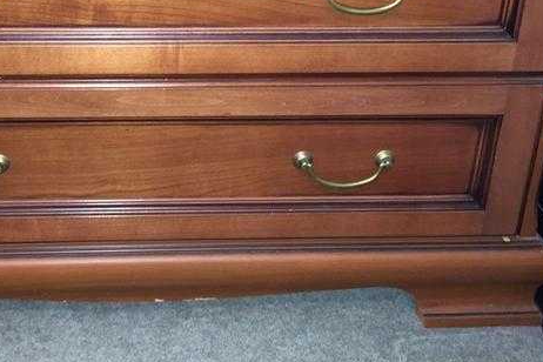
The dresser leg located at (477, 304) to the bottom drawer located at (143, 162), how far (feet)? Digits only. 1.7
Now find how far the scalloped wooden base located at (172, 275) is from point (52, 80). (Unit: feet) Digits only. 1.1
Depth reading at the bottom drawer located at (143, 162) (feet)? Digits only. 5.5
Guess how far the dresser leg located at (477, 304) is from the lens. (Unit: feet) Digits only. 5.8
What depth does the camera see the scalloped wooden base at (feet)? Digits only. 5.6
Please tell me the depth of point (96, 152) as seen from the camera. (Unit: feet) Digits only. 5.4
Please report the distance between the lens and point (52, 80). (Unit: feet) Digits only. 5.3
